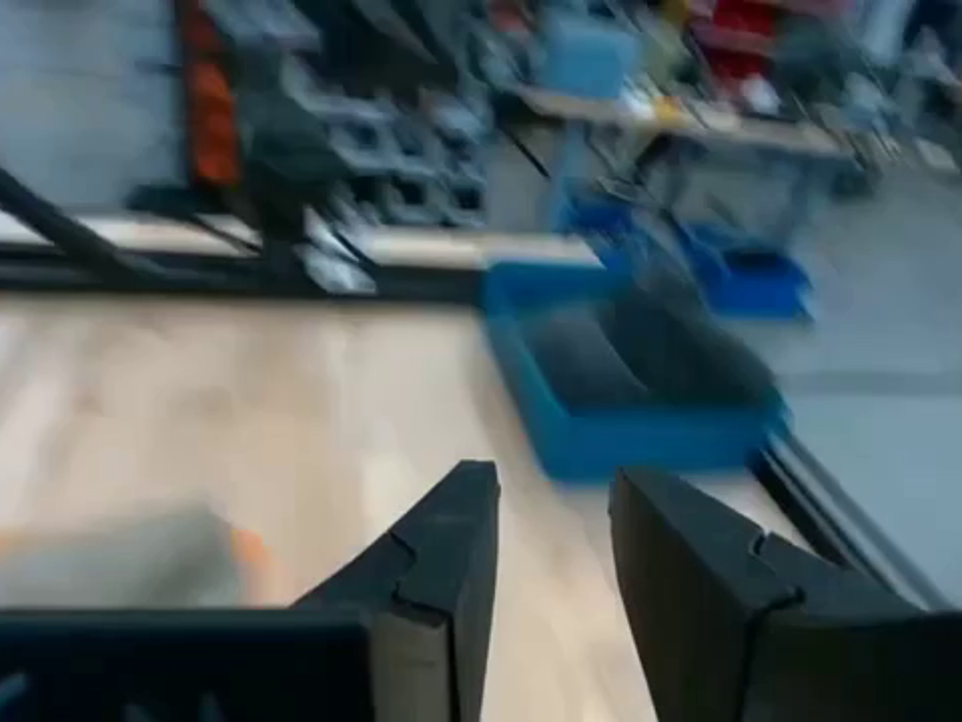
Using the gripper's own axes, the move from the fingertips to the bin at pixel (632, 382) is 4 inches to the right, 5 inches down and 15 inches forward.
